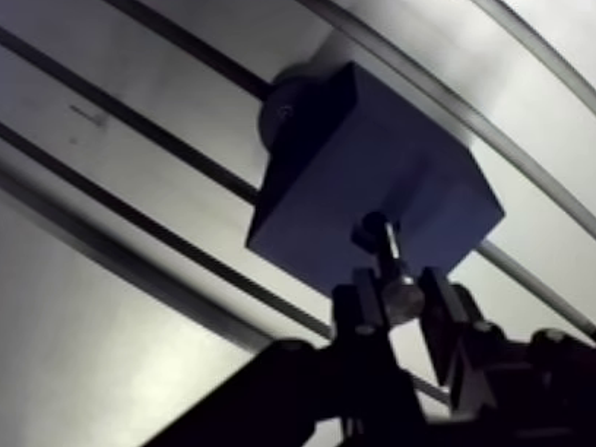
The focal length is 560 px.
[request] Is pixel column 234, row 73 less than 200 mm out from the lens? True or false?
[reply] false
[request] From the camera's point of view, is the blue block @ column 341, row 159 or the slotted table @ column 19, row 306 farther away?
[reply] The slotted table sits farther back.
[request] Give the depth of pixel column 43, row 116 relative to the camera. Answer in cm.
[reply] 27.5 cm or so.
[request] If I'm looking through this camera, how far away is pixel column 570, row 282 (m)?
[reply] Maybe 0.304 m.
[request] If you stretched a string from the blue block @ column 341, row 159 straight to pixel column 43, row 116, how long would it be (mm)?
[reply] Around 172 mm, point to point.
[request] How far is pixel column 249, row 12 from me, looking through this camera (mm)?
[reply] The depth is 245 mm.
